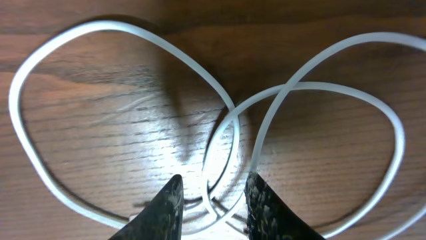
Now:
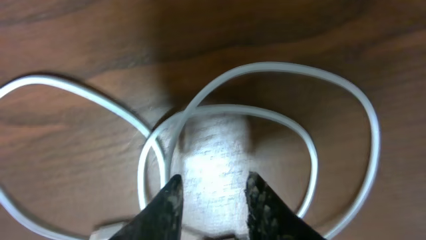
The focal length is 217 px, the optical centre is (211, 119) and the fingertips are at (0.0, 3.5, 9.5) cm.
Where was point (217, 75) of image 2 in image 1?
[332, 44]
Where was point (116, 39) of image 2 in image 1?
out of view
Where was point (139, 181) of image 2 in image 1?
[201, 161]
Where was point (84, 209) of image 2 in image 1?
[130, 184]
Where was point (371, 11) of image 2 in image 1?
out of view
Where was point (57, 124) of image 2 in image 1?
[124, 83]
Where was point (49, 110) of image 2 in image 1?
[119, 65]
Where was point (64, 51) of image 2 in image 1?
out of view
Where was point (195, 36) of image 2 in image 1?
out of view
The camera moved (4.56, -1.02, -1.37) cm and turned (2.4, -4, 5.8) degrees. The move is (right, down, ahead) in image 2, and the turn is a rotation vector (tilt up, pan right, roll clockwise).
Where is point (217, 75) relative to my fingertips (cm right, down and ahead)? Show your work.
Match in image 1: (332, 44)
Lens distortion: small
With the camera's turn undone = (332, 44) rotated by (-2.4, 4, -5.8) degrees = (343, 38)
Disparity in x = 343 − 217 = 126 px
Pixels from centre = 343 − 211 = 132 px
Depth = (focal length × move right − pixels from centre × move ahead) / disparity = (217 × 4.56 − 132 × (-1.37)) / 126 = (989.52 − (-180.84)) / 126 = 1170.36 / 126 = 9.3 cm
Right of the camera = (x − centre x) × depth / focal length = (217 − 211) × 9.3 / 217 = 0.3 cm
Down from the camera = (y − centre y) × depth / focal length = (75 − 119) × 9.3 / 217 = -1.9 cm
Offset = (right, down, depth) − fingertips = (0.3, -1.9, 9.3) − (0.0, 3.5, 9.5) = (0.3, -5.4, -0.2) cm
Between the fingers? no
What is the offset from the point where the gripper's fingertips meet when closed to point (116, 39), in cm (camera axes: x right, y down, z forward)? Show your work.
Match in image 1: out of view, so can't triangulate
Depth ≈ 9.0 cm
Right of the camera = (x − centre x) × depth / focal length = (116 − 211) × 9.0 / 217 = -3.9 cm
Down from the camera = (y − centre y) × depth / focal length = (39 − 119) × 9.0 / 217 = -3.3 cm
Offset = (right, down, depth) − fingertips = (-3.9, -3.3, 9.0) − (0.0, 3.5, 9.5) = (-3.9, -6.8, -0.5) cm
Between the fingers? no
